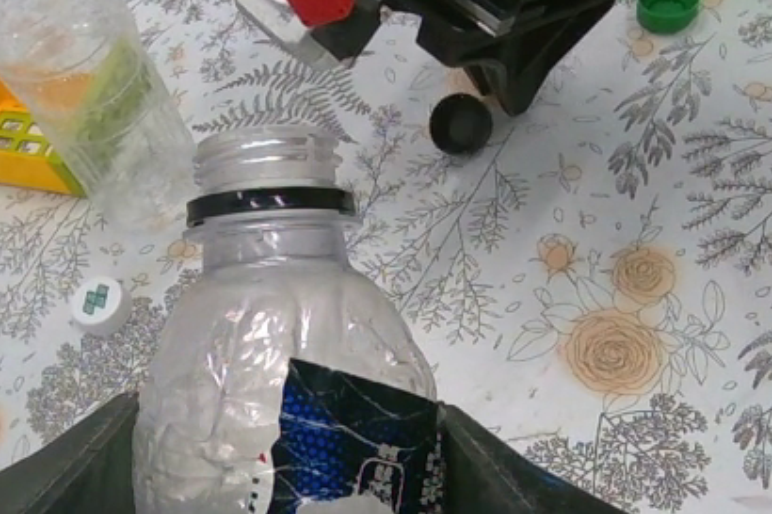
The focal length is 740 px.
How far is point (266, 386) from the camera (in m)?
0.110
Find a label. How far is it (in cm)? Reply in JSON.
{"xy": [356, 435], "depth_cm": 10.8}
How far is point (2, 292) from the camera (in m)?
0.414
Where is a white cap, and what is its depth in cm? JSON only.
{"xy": [100, 307], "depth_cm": 37.8}
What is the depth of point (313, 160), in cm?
12.5
